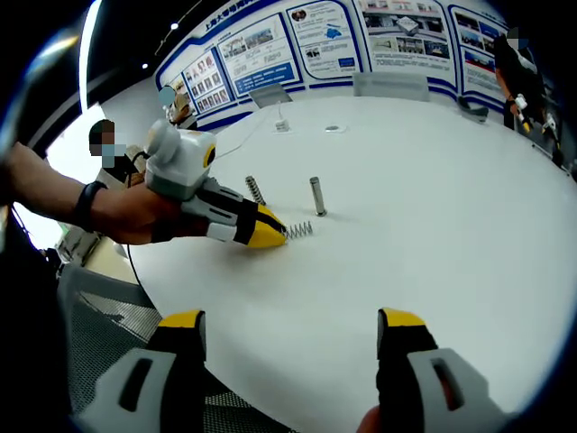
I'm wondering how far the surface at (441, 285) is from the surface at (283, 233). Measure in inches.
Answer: It comes to 8 in.
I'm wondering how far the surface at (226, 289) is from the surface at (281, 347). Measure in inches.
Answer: It comes to 4 in.
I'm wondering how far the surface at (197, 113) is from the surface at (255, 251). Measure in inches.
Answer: It comes to 155 in.
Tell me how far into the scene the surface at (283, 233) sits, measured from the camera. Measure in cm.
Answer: It's 25 cm away.
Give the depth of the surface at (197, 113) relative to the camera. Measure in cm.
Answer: 295 cm from the camera.
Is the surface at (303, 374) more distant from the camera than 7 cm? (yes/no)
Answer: Yes
